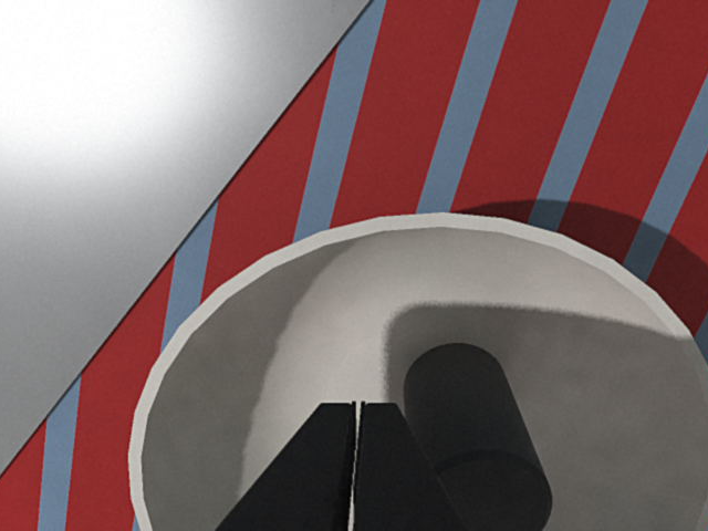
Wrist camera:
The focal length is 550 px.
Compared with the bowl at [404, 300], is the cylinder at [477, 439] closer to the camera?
Yep.
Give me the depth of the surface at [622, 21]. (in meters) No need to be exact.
0.13
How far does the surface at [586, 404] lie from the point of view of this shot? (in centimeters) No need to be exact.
16
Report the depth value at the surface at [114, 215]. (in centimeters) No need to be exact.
16
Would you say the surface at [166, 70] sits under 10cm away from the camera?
Nope.
